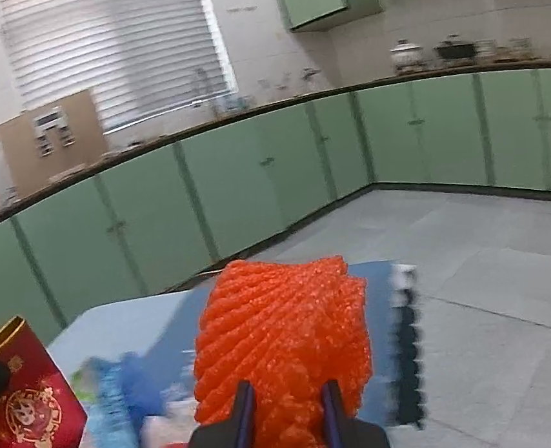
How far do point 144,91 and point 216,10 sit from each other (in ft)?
2.786

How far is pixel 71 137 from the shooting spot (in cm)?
180.6

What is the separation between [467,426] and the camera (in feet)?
2.467

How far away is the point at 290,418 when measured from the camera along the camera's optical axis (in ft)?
0.330

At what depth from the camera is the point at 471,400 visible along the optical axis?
32.32 inches

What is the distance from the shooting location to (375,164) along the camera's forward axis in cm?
273.9

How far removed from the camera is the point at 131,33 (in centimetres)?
224.1

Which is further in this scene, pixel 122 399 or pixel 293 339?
pixel 122 399

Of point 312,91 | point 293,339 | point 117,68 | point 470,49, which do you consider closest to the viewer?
point 293,339

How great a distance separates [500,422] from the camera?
72.3 centimetres

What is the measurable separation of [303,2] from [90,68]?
5.285 ft

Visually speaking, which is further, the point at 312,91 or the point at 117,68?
the point at 312,91

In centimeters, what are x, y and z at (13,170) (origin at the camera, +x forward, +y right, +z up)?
(163.9, -128.6, 32.3)

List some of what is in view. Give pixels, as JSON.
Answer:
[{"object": "orange foam net", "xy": [283, 365]}]

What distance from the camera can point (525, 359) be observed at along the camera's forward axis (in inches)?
34.65

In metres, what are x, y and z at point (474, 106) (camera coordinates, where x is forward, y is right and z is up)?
(1.986, 1.106, 0.715)

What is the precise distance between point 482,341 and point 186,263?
1469 millimetres

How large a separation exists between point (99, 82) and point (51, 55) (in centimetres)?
36.7
